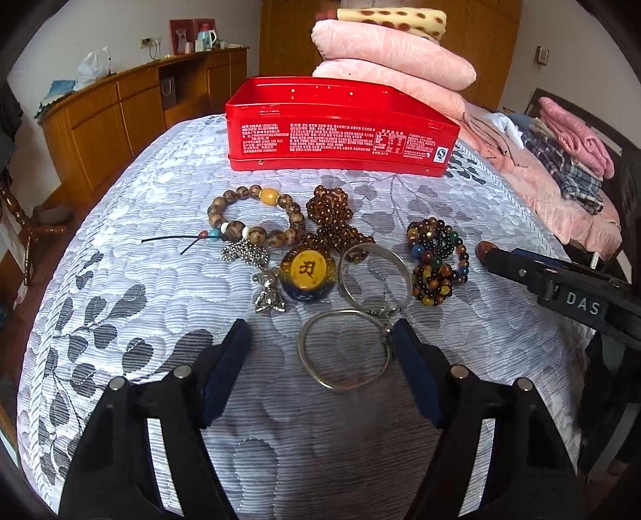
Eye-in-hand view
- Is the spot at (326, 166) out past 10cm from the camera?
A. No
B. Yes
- B. Yes
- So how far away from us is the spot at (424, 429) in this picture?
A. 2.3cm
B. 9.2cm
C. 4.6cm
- B. 9.2cm
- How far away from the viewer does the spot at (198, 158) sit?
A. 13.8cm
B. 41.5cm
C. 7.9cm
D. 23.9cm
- D. 23.9cm
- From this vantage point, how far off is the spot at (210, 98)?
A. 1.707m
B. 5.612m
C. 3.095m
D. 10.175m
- A. 1.707m
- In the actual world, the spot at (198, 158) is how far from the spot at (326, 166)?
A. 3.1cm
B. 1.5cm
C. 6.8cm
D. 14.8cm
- D. 14.8cm
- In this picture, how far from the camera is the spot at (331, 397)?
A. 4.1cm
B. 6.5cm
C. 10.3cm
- C. 10.3cm
